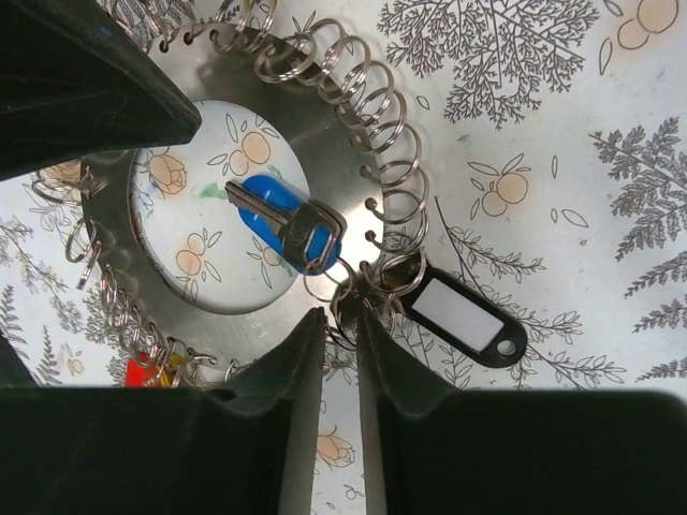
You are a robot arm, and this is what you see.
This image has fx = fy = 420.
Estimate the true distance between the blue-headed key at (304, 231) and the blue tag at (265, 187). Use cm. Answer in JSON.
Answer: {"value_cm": 2.4}
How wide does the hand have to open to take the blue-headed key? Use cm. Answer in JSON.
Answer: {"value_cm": 2.2}
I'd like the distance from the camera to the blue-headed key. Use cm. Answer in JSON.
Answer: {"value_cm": 15.6}
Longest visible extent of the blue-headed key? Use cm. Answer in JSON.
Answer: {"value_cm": 4.8}
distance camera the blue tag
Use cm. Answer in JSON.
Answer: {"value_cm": 16.2}
